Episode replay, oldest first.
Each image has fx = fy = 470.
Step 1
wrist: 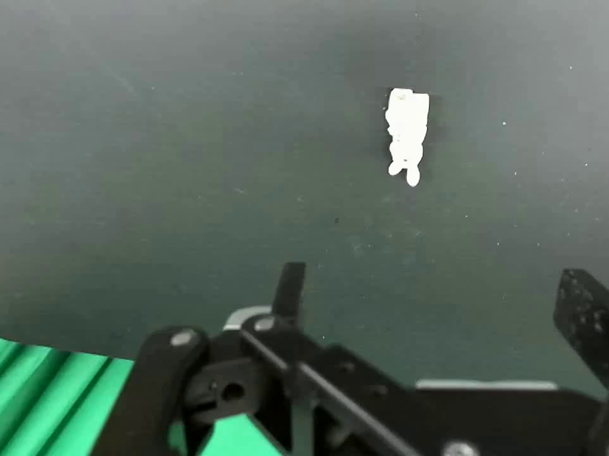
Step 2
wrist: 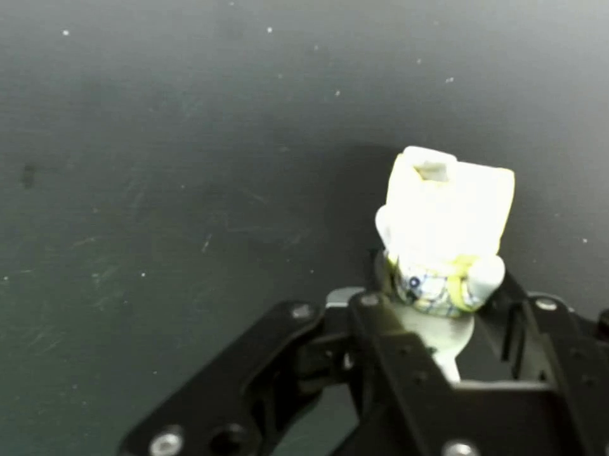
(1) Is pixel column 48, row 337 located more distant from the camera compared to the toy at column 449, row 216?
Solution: Yes
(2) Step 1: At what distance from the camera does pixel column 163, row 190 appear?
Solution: 57.4 centimetres
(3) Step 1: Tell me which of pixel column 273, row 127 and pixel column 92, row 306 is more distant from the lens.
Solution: Pixel column 92, row 306
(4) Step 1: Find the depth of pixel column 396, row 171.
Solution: 49.2 centimetres
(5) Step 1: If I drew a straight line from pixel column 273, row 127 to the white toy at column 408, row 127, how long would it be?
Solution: 14.5 centimetres
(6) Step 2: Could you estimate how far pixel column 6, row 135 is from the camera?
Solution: 17.5 centimetres
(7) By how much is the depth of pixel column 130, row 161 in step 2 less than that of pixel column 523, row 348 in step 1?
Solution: 45.4 centimetres
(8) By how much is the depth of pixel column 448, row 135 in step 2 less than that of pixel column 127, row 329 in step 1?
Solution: 57.7 centimetres
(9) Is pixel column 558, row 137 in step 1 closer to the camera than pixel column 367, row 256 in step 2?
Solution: No
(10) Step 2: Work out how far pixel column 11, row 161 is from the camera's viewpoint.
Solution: 17.9 centimetres
